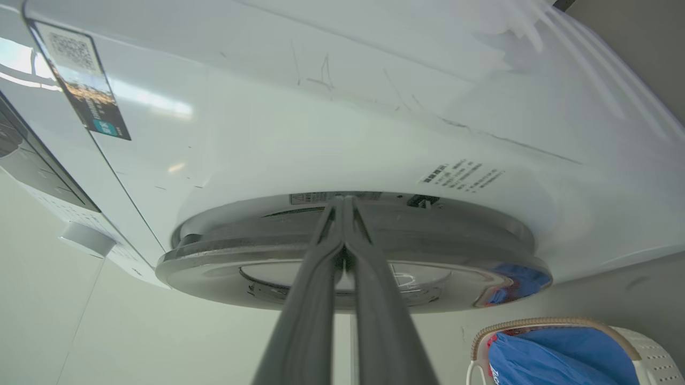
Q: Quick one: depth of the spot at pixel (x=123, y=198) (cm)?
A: About 22.0 cm.
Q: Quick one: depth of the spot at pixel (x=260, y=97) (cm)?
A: About 13.6 cm.
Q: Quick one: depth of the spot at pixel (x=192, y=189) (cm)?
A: About 20.3 cm.
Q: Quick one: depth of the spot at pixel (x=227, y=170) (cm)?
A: About 18.3 cm.
